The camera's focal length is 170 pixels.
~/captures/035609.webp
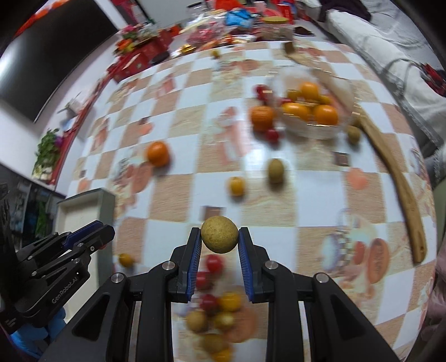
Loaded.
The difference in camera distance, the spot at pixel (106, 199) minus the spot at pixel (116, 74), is -117.4 cm.
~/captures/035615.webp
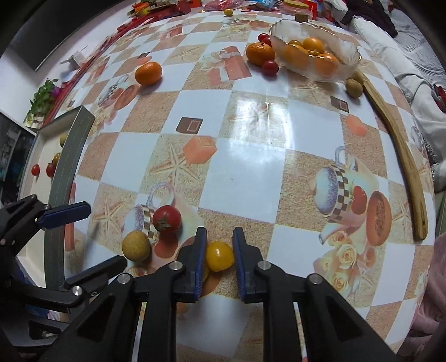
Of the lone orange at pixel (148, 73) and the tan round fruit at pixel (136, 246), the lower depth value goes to the tan round fruit.
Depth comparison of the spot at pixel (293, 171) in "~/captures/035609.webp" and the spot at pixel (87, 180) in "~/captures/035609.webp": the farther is the spot at pixel (87, 180) in "~/captures/035609.webp".
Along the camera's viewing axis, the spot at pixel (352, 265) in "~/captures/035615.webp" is 10.4 cm out.
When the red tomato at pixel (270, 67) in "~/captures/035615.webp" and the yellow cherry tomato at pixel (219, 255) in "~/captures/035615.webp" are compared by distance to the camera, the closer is the yellow cherry tomato.
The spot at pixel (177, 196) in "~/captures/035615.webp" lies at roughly 14.6 cm from the camera.
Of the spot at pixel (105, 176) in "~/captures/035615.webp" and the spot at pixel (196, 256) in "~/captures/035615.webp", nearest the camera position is the spot at pixel (196, 256) in "~/captures/035615.webp".
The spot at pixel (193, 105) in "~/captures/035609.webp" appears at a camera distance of 27.6 cm.
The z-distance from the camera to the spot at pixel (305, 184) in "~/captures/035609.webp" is 17.8 cm.
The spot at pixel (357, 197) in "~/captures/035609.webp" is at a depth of 15.3 cm.
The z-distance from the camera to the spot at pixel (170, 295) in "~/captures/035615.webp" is 6.0 cm.
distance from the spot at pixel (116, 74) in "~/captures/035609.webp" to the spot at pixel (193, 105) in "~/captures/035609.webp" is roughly 201.3 cm
